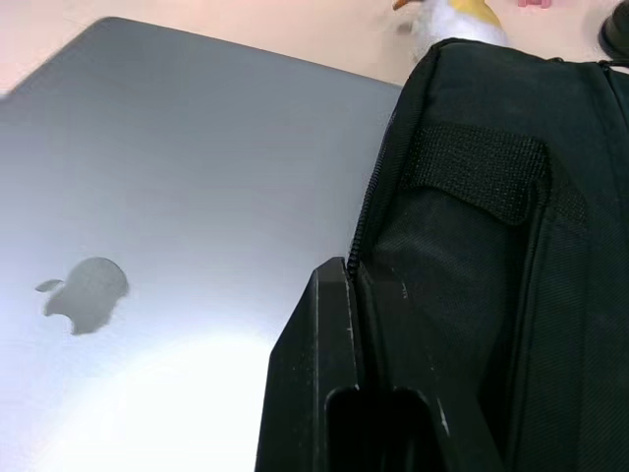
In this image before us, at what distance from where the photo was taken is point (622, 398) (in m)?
0.091

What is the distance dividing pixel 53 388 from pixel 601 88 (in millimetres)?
238

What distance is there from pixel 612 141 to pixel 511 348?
0.105 m

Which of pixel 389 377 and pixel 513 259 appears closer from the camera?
pixel 389 377

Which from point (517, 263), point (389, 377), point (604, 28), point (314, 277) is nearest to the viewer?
point (389, 377)

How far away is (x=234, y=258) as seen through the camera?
143 millimetres

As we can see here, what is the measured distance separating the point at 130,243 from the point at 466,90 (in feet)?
0.474

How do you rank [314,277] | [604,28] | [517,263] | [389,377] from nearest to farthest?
[389,377] < [314,277] < [517,263] < [604,28]

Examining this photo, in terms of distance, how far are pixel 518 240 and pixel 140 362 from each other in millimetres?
125

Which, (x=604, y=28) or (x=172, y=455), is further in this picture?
(x=604, y=28)

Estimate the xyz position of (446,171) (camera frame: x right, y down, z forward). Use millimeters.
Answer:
(42, -20, 122)

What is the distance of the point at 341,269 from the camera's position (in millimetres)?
84

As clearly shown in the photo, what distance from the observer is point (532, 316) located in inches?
3.78

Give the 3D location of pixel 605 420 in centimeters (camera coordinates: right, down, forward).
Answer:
(6.7, 4.3, 8.7)

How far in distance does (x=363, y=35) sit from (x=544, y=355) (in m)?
0.296

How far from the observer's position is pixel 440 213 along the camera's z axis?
4.54 inches

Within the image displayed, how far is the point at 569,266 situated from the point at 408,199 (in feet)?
0.158

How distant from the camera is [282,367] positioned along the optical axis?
6.3 cm

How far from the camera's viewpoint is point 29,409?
12.0 centimetres

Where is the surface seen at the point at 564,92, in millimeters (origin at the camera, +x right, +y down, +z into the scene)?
(106, -59, 160)

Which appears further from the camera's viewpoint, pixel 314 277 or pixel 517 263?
pixel 517 263

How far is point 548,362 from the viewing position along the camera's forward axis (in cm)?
9.0

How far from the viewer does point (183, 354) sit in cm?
12.5
